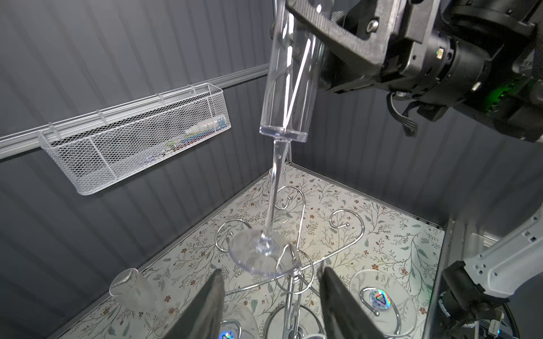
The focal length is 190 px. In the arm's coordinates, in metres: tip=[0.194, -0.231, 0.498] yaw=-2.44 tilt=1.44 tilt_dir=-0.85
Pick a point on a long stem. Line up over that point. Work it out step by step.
Long stem: at (280, 144)
Spot straight below the gripper: below the image
Offset right in the image ≈ 0.011 m
Offset up in the image ≈ 0.098 m
Image right, in the arm's axes = (cos(yaw), sin(yaw)) = (cos(-2.44), sin(-2.44)) = (-0.764, -0.645)
Image up, in the arm's axes = (-sin(yaw), cos(yaw)) = (0.645, -0.764)
Move = offset right · image right + offset up · image up = 0.011 · (-0.764, -0.645) + 0.098 · (0.645, -0.764) = (0.055, -0.082) m
New position = tip + move = (0.194, -0.231) + (0.055, -0.082) = (0.249, -0.313) m
Length of the move = √(0.055² + (-0.082)²) = 0.099 m
Lined up already (within 0.02 m)? 0.099 ≥ 0.02, so no
